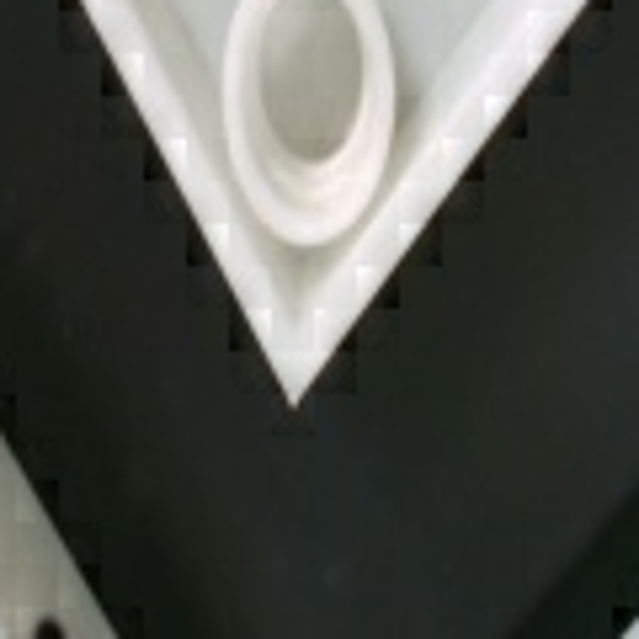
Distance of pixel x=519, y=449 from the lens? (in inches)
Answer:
Pixel x=519, y=449 sits about 7.9 inches away.
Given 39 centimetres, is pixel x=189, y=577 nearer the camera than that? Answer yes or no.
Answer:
Yes
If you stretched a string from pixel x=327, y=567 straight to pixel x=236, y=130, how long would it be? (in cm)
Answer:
Estimated: 6.9 centimetres.
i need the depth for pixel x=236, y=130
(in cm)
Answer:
17.1 centimetres.
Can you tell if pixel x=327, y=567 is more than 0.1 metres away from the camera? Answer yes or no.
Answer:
Yes
